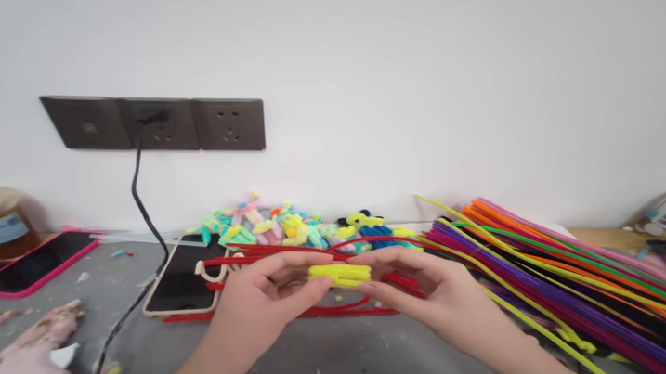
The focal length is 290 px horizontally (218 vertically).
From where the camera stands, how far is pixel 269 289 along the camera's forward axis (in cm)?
24.3

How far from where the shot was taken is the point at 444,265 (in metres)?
0.237

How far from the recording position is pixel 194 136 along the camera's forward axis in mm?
350

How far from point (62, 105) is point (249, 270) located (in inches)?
13.00

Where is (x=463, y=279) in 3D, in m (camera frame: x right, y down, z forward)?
(0.095, 0.092, 0.228)

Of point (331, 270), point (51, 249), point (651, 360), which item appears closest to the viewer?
point (331, 270)

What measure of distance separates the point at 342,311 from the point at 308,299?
0.413 feet

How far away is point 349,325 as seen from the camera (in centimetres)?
30.5

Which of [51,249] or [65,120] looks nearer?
[65,120]

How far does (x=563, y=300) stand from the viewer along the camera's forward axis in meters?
0.320

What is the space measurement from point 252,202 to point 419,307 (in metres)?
0.288

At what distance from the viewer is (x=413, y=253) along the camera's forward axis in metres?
0.244

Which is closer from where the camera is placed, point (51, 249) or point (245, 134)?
point (245, 134)

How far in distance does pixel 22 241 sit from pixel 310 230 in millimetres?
438

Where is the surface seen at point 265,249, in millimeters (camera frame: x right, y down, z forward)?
(-95, 115, 389)

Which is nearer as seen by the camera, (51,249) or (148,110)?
(148,110)

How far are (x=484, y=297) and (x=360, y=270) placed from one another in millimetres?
89

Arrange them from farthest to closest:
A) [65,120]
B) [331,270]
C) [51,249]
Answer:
[51,249], [65,120], [331,270]

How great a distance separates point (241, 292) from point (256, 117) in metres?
0.261

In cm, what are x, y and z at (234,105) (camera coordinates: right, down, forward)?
(-11.8, -12.8, 33.5)

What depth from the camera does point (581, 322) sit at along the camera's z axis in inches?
12.04

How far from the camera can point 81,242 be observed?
0.459 m

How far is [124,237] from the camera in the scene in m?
0.413
